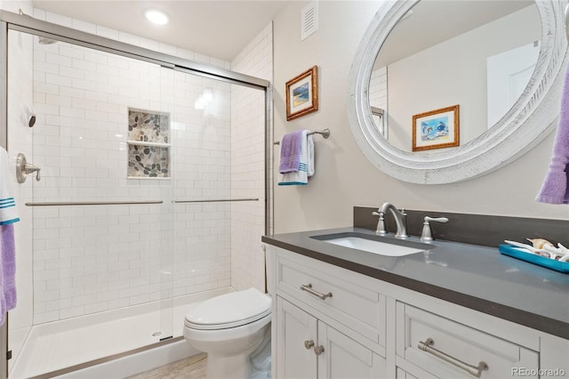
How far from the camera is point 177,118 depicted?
7.32 feet

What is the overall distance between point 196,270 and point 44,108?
172 cm

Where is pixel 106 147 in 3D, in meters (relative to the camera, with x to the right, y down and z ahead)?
(-1.51, -0.36, 2.38)

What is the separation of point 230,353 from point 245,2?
2334 mm

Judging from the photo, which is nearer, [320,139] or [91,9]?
[320,139]

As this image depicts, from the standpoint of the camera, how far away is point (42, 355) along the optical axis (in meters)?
1.86

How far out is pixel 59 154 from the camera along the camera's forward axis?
85.6 inches

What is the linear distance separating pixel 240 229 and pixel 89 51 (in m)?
1.92

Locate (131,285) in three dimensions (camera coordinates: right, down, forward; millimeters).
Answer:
(-1344, 837, 2459)

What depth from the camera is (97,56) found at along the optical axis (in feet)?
7.65

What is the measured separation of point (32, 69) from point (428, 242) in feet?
9.25

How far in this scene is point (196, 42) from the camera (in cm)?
263

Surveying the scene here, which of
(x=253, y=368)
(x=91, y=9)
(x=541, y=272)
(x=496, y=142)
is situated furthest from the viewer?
(x=91, y=9)

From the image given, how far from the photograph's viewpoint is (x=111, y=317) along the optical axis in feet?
7.72

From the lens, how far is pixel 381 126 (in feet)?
4.45

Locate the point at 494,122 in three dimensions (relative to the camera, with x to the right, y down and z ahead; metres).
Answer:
(0.73, -0.23, 0.97)

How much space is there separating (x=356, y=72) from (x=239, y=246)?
1733 millimetres

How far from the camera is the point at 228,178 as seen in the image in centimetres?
244

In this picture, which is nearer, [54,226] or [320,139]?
[320,139]

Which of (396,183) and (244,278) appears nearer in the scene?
(396,183)

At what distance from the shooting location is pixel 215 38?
257 centimetres

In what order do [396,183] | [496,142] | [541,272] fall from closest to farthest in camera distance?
[541,272] → [496,142] → [396,183]

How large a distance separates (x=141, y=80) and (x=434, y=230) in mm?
2621
